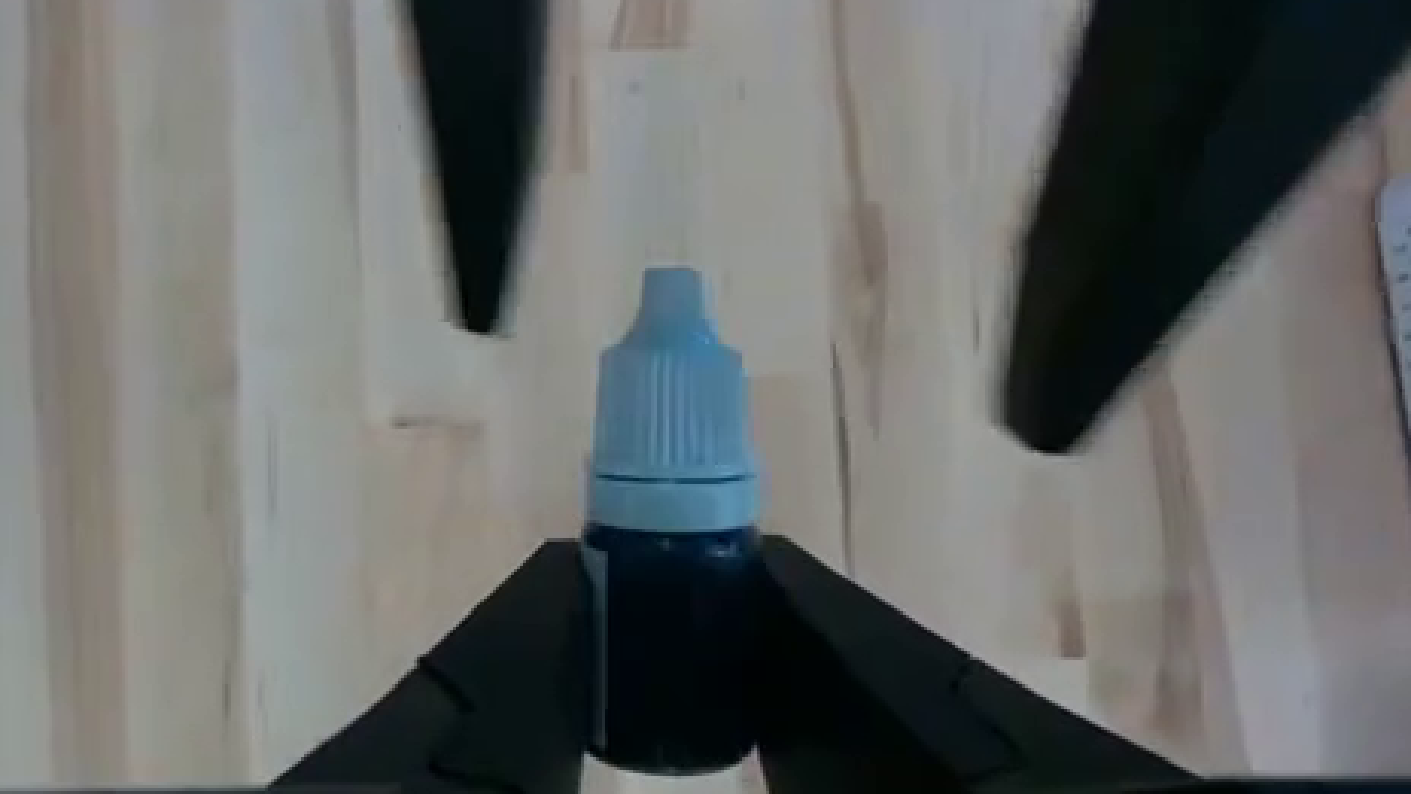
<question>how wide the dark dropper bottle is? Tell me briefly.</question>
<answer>roughly 16 mm</answer>
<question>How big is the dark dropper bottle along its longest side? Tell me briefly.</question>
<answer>About 49 mm, I think.</answer>
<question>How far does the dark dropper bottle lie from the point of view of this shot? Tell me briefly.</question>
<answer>Roughly 93 mm.</answer>
